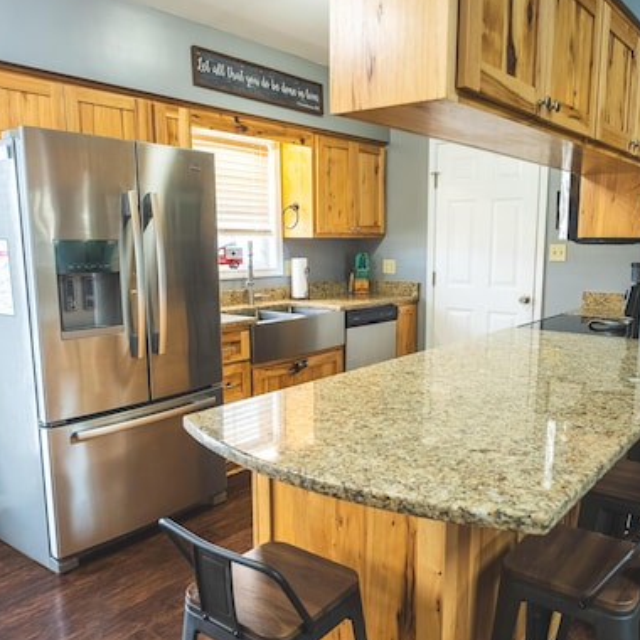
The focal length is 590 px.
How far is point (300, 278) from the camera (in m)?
4.31
